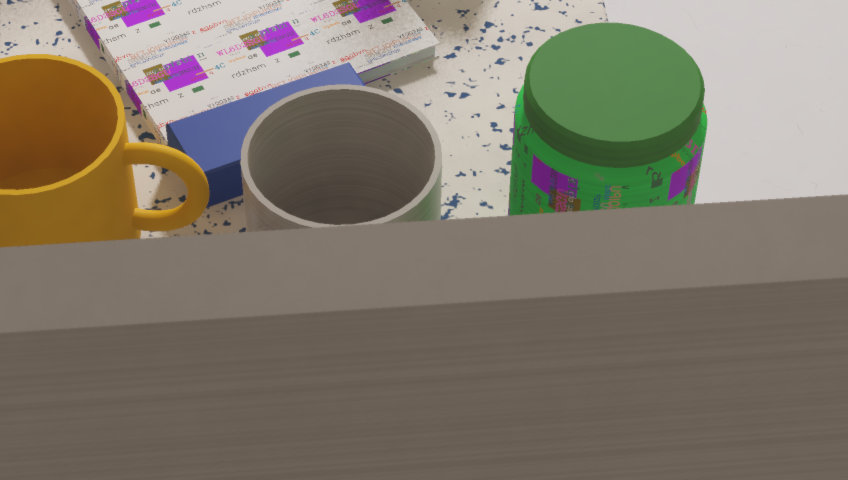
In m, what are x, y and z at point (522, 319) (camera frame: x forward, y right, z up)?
(0.362, 0.018, -0.014)

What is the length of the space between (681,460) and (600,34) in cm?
45.3

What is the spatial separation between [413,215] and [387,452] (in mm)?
472

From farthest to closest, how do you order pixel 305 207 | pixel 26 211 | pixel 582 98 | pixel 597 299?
pixel 305 207
pixel 26 211
pixel 582 98
pixel 597 299

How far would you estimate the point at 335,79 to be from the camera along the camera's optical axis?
0.990m

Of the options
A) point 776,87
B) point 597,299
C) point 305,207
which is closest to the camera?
point 597,299

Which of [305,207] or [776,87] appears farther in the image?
[776,87]

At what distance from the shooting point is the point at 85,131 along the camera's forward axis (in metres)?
0.953

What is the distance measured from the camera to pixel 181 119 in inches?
38.23

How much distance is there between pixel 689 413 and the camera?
0.389m

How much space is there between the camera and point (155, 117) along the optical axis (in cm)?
99.3

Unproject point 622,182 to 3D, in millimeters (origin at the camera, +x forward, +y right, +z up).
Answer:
(805, 80, 23)

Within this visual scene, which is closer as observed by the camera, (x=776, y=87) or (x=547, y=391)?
(x=547, y=391)

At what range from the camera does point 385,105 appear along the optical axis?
35.51 inches

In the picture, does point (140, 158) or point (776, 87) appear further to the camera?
point (776, 87)

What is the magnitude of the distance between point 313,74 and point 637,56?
0.721 feet

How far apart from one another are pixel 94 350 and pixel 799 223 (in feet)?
0.429

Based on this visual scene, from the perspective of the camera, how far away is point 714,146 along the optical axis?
1906 millimetres

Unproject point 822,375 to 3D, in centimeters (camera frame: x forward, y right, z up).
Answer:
(38.3, 7.6, -2.6)

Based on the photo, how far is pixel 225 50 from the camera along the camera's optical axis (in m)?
1.025

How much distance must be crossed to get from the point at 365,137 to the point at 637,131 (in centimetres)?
16.8

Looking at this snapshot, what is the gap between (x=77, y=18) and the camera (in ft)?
3.459

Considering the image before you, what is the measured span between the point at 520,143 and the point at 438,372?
46.0cm
